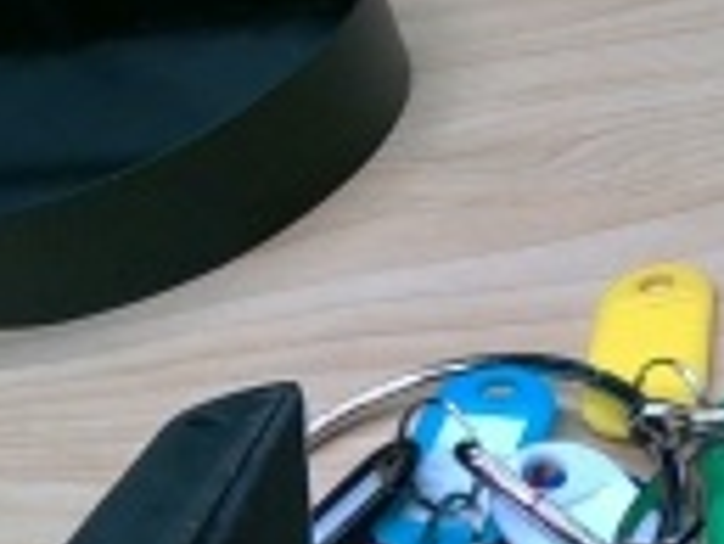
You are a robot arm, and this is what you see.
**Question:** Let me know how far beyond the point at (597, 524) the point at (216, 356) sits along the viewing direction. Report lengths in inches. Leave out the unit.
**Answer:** 3

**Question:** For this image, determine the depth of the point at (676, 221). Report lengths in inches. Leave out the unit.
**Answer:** 10

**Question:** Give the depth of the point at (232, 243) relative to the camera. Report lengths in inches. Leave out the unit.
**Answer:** 11

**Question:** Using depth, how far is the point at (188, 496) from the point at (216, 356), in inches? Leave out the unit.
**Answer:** 7

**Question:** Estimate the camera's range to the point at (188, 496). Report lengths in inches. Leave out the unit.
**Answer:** 3

